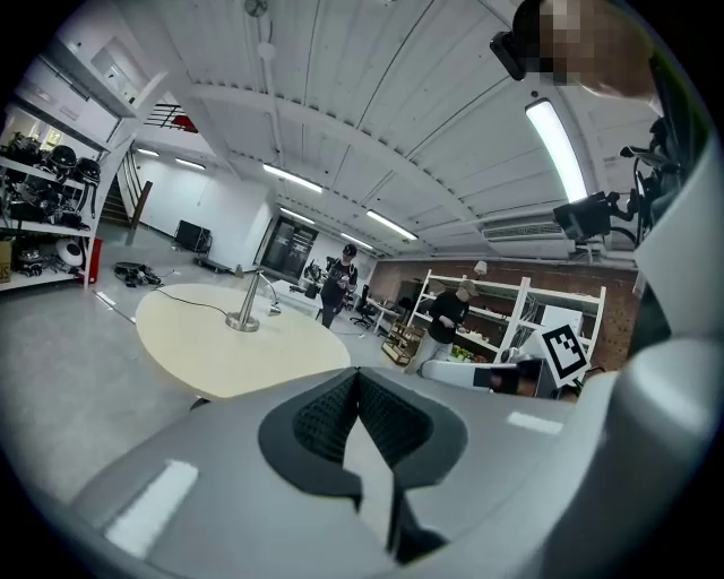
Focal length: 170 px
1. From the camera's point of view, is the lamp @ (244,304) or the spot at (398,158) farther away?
I'd go with the spot at (398,158).
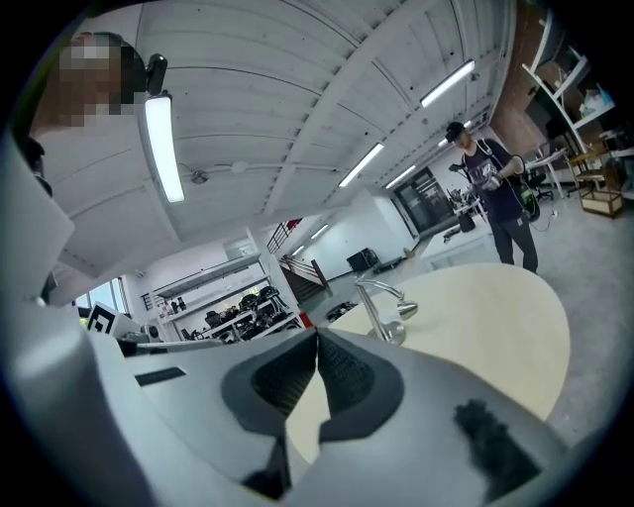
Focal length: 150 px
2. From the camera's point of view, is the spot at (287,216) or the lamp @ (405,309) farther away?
I'd go with the spot at (287,216).
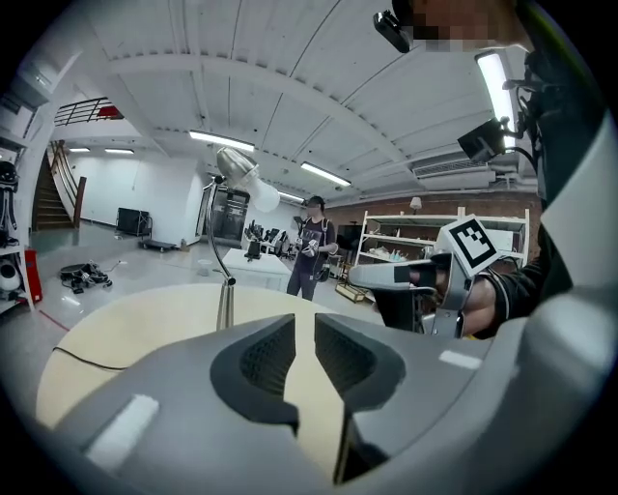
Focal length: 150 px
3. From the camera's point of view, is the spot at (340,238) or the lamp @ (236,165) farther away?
I'd go with the spot at (340,238).
